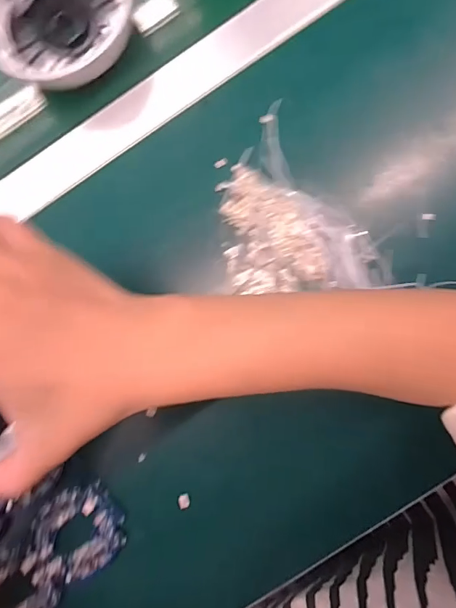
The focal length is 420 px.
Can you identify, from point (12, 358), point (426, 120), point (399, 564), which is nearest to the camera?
point (12, 358)

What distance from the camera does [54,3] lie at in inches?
13.70

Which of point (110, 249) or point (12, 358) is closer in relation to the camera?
point (12, 358)

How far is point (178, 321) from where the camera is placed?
0.185 m

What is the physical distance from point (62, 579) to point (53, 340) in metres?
0.255

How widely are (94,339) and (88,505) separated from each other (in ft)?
0.673

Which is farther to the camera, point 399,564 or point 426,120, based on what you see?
point 426,120

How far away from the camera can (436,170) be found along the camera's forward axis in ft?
1.256

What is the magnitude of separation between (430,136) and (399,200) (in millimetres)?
60

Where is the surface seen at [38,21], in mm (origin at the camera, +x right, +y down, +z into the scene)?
(-155, -231, 343)

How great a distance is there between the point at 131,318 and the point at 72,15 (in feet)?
1.013

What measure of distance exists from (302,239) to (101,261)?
16.0cm

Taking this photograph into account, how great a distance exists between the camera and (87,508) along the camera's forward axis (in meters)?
0.315

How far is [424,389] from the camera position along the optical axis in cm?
21.4

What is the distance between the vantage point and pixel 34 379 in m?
0.164

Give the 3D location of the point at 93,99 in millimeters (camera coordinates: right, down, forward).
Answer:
(-128, -195, 400)

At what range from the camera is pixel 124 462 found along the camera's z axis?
32.3 cm

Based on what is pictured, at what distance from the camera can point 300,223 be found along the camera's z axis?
1.047 feet

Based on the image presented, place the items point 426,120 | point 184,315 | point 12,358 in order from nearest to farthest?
point 12,358, point 184,315, point 426,120

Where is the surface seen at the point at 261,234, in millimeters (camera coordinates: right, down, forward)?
(25, -53, 324)

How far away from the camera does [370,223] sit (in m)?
0.403

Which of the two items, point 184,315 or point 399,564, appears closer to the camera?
point 184,315

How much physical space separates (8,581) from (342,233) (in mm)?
366
